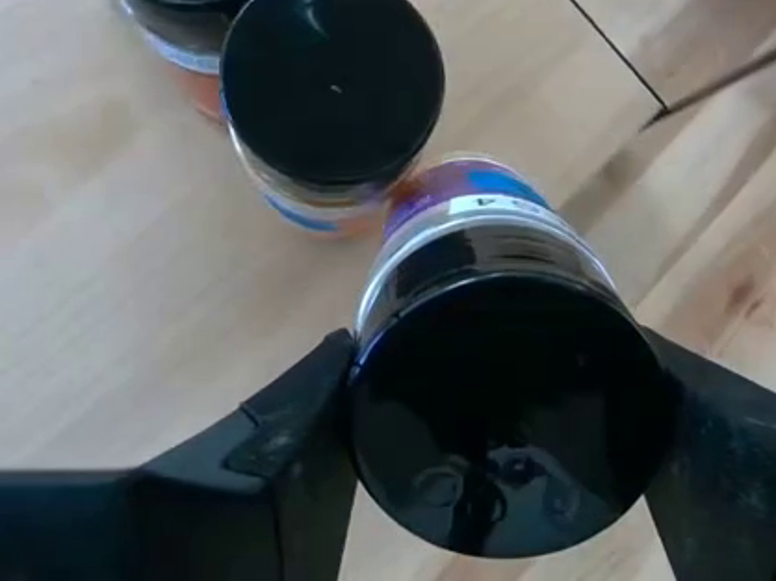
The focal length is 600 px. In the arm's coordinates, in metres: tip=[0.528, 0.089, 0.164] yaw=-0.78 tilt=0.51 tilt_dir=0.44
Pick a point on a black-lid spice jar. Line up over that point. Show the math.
Black-lid spice jar: pixel (487, 331)
Spot straight below the gripper: (486, 356)
Offset right in the image ≈ -0.008 m
Offset up in the image ≈ 0.005 m
Image right, in the arm's axes = (cos(yaw), sin(yaw)) = (cos(-0.78), sin(-0.78)) = (0.711, -0.703)
Image up, in the arm's axes = (-sin(yaw), cos(yaw)) = (0.703, 0.711)
Move = offset right × image right + offset up × image up = -0.008 × (0.711, -0.703) + 0.005 × (0.703, 0.711) = (-0.002, 0.009) m
New position = tip + move = (0.528, 0.089) + (-0.002, 0.009) = (0.526, 0.098) m
Length of the move = √((-0.002)² + 0.009²) = 0.009 m
Lined up before the move (within 0.02 m)? 0.009 < 0.02, so yes
